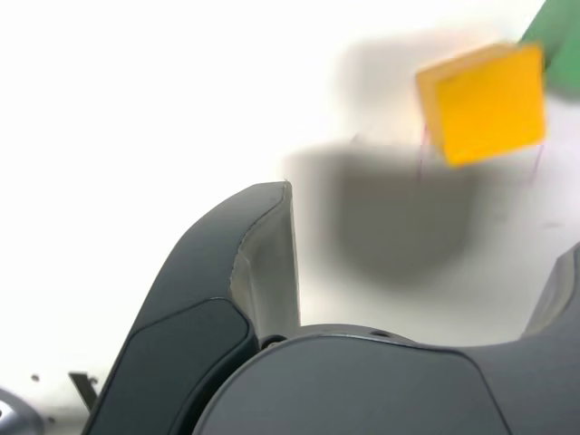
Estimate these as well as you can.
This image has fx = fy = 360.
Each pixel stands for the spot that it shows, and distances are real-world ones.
Query: Distance between point (419,109) and point (21,20) please
Reply in plain English.
Result: Just about 225 mm.
Query: Which is nearer to us in this shot, point (419,109) or point (495,105)? Reply in plain English.
Result: point (495,105)
Query: Determine whether point (423,116) is located at a distance greater than 290 mm from the camera. Return a boolean.
Result: false
Query: What's the camera depth reading for point (21,20)? Reply in plain English.
Result: Depth: 195 mm.
